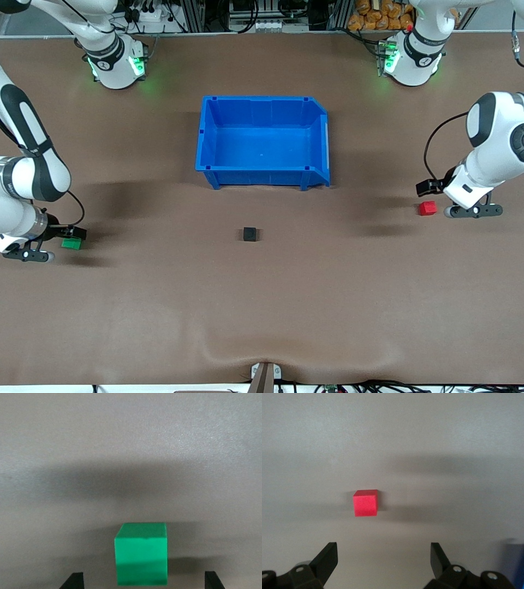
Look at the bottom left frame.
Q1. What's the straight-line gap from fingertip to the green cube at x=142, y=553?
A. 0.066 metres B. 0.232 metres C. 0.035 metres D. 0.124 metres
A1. C

